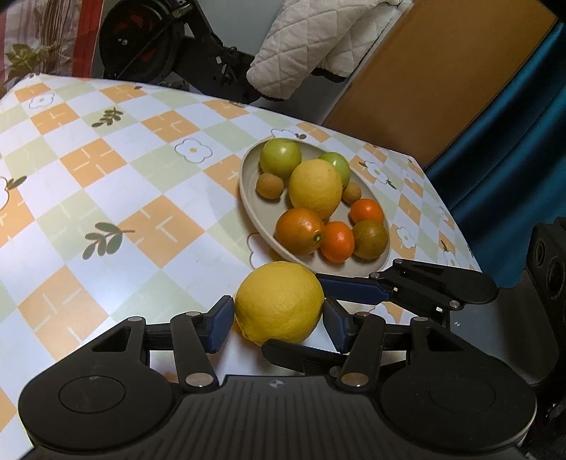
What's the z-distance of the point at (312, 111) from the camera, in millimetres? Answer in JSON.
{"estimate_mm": 1091}
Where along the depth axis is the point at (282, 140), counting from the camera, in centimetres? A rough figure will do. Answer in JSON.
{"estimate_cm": 28}
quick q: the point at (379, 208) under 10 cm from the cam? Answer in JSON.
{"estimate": false}
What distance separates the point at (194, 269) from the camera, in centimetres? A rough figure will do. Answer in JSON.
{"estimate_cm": 21}
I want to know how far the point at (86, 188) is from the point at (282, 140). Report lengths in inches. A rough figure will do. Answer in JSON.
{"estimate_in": 8}
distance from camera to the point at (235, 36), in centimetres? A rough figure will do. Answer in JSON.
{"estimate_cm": 97}
